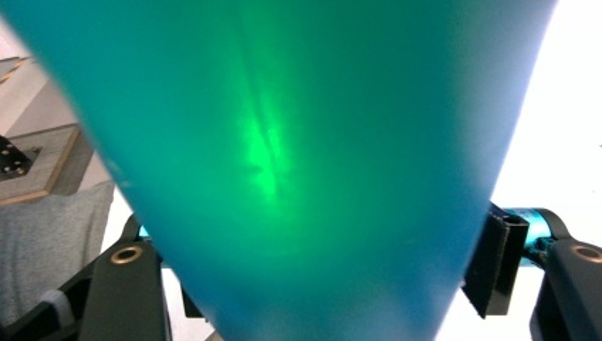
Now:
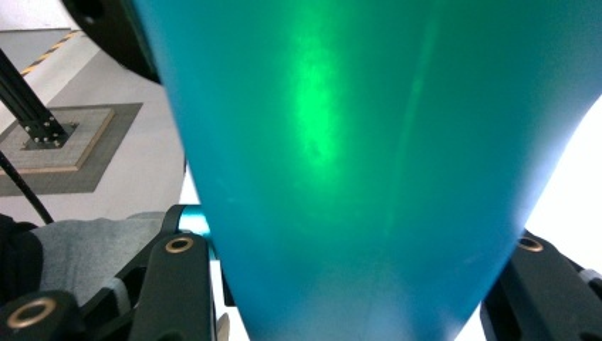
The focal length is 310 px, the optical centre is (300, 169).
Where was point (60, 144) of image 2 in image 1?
[24, 171]
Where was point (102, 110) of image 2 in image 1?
[65, 129]
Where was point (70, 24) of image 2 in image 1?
[17, 53]
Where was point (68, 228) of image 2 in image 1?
[8, 207]
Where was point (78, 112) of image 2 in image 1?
[39, 137]
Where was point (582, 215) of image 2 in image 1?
[583, 65]
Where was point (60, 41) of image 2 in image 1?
[10, 71]
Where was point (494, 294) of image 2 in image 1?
on the gripper
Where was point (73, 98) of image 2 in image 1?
[31, 124]
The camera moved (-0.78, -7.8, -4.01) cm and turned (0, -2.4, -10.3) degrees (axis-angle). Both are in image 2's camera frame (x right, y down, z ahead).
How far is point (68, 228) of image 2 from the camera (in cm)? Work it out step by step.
In image 1: (8, 207)
Lens distortion: small
Corrected for the turn = (8, 207) rotated by (0, 2.4, 10.3) degrees = (30, 156)
Parallax in y = 156 − 228 = -72 px
Pixels from centre = 156 − 169 = -13 px
Depth = (focal length × move down − pixels from centre × move ahead) ÷ parallax = (310 × (-7.8) − (-13) × (-4.01)) ÷ (-72) = (-2418 − 52.13) ÷ (-72) = -2470.13 ÷ (-72) = 34.3 cm
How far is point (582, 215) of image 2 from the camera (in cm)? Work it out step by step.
In image 1: (583, 65)
Lens distortion: small
Corrected for the turn = (583, 65) rotated by (0, 2.4, 10.3) degrees = (623, 116)
Parallax in y = 116 − 215 = -99 px
Pixels from centre = 116 − 169 = -53 px
Depth = (focal length × move down − pixels from centre × move ahead) ÷ parallax = (310 × (-7.8) − (-53) × (-4.01)) ÷ (-99) = (-2418 − 212.53) ÷ (-99) = -2630.53 ÷ (-99) = 26.6 cm
